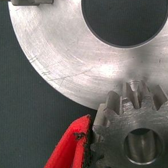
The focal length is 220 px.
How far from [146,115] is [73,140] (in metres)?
0.028

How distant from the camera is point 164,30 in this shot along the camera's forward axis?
0.120m

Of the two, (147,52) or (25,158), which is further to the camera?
(25,158)

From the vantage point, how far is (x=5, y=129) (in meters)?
0.172

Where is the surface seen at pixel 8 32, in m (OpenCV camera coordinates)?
(-0.047, -0.033, 0.145)

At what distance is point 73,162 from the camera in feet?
0.247

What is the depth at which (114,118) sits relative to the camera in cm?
8.4

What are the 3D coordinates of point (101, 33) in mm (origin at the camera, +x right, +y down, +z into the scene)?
(11, -31, 133)

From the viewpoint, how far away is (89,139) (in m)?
0.086

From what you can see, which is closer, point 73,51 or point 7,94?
point 73,51

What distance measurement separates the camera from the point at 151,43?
0.407 feet

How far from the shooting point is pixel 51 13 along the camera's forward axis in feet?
0.424

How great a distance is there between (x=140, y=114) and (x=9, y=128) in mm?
117

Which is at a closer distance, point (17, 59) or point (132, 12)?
point (132, 12)

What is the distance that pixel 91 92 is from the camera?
0.142 metres

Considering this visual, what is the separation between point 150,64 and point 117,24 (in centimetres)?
3.1

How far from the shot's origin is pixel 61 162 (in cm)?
7.6

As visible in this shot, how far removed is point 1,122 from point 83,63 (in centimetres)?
7.7

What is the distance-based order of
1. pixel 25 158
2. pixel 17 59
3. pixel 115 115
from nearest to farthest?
pixel 115 115 < pixel 17 59 < pixel 25 158

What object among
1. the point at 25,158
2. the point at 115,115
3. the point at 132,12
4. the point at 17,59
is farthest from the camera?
the point at 25,158

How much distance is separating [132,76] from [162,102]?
53mm

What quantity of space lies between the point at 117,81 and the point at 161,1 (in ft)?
0.180

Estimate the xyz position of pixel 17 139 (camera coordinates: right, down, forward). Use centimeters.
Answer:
(-4.6, 3.9, 17.3)
